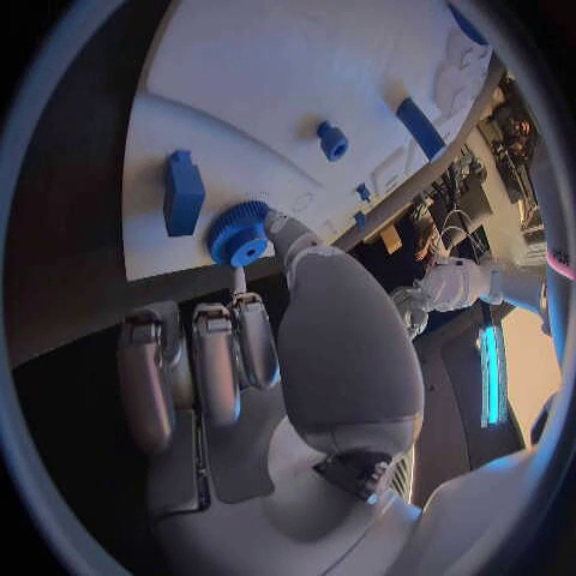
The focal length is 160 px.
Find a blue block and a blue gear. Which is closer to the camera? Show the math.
Blue block: pixel (185, 195), depth ~ 4.9 cm
Blue gear: pixel (237, 239), depth ~ 12.1 cm
Compare the depths: 4.9 < 12.1
Closer: blue block
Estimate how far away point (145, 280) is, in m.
0.115
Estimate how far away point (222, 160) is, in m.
0.071
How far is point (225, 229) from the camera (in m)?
0.108
